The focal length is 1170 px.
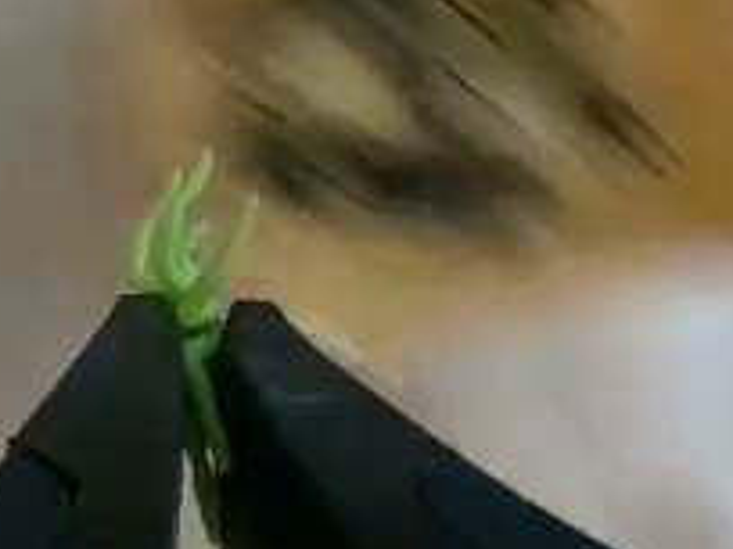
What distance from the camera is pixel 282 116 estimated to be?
25.2 centimetres

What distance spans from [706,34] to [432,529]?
0.240 meters

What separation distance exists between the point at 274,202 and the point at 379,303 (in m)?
0.031

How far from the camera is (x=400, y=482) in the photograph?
75 millimetres

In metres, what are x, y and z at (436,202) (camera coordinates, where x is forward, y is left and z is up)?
(0.268, -0.014, 0.016)

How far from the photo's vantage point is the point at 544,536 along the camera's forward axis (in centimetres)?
7.1

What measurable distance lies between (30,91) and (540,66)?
123mm

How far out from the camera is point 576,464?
291mm

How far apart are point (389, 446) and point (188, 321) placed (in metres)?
0.028

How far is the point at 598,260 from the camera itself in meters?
0.268

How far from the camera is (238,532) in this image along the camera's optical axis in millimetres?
94

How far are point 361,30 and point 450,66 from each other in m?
0.024

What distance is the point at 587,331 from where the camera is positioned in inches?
11.67

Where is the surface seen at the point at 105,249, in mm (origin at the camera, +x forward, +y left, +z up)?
(236, 53, 5)

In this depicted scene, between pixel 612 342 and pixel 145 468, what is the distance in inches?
9.34

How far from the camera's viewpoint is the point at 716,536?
31.0cm

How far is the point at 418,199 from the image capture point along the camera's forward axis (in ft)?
0.873

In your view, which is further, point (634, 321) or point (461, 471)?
point (634, 321)

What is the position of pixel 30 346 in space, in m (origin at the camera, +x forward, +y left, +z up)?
(0.226, 0.066, -0.015)
